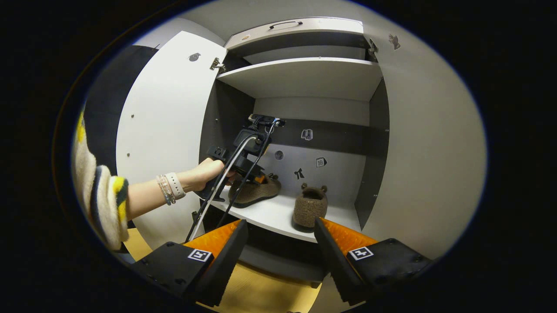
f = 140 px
depth check: the surface at (276, 200) vs the surface at (366, 190), which is farther
Answer in a sentence.
Answer:
The surface at (276, 200) is the farther one.
For the surface at (280, 79) and the surface at (182, 187), how much farther from the camera is the first in m? Tell me briefly.
Answer:
Looks like 0.152 metres.
Compute the depth of the surface at (179, 86) in camera coordinates. Answer in m. Tell me briefly.
Answer:
0.245 metres from the camera.
How far back from the lens is the surface at (181, 227) in m? Tell me briefly.
Answer:
Looks like 0.307 metres.
